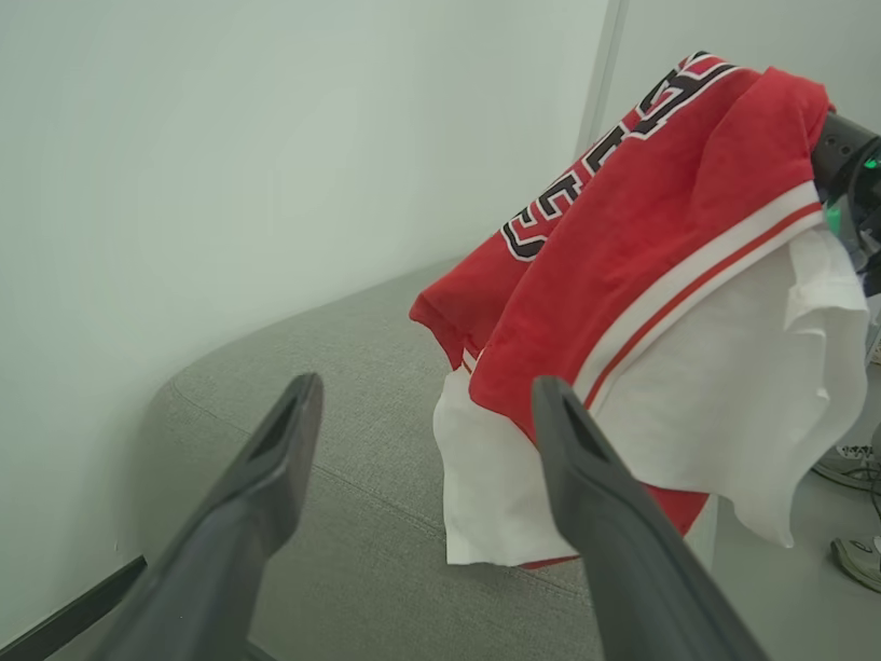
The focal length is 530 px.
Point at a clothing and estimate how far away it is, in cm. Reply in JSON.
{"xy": [675, 299], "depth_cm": 20.3}
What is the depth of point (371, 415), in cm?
46.6
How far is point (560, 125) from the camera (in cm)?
134.2
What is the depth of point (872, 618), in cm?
77.3
